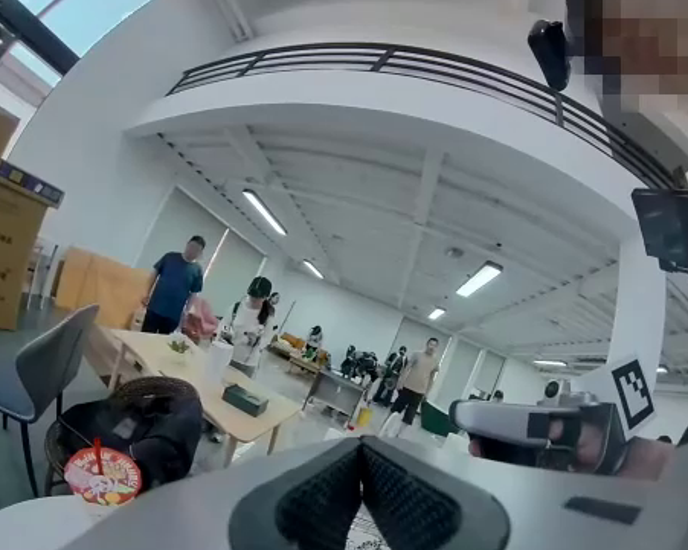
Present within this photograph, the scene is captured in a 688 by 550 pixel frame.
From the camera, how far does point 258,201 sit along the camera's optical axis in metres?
3.046

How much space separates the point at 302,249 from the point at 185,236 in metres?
2.301

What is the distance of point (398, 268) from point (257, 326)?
2945 mm

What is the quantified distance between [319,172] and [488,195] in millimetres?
1737

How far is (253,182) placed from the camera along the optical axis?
320.0 centimetres

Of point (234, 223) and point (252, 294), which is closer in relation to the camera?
point (252, 294)

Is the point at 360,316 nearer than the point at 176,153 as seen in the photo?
No

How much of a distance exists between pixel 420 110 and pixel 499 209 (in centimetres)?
112.5

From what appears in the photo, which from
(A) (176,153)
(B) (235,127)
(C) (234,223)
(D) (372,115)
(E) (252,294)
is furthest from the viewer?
(C) (234,223)

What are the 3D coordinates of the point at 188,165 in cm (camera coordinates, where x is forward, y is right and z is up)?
(336.7, -255.2, 190.3)

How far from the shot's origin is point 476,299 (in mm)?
3645

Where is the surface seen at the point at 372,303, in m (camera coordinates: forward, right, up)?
(4.613, 0.590, -0.583)

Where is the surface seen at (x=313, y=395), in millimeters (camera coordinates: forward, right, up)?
(3308, -505, -1901)

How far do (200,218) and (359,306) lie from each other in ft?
11.614

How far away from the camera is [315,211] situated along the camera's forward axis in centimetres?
345.2

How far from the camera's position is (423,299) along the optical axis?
488.0cm

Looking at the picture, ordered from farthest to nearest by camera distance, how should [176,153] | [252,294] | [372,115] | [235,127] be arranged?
1. [176,153]
2. [235,127]
3. [252,294]
4. [372,115]

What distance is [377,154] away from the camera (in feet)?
6.431

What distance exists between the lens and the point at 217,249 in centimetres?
463.2

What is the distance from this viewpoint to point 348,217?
10.524 feet

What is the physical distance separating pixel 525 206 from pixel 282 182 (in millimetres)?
2768

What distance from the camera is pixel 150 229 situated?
3126 millimetres

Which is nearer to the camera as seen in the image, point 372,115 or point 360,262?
point 372,115
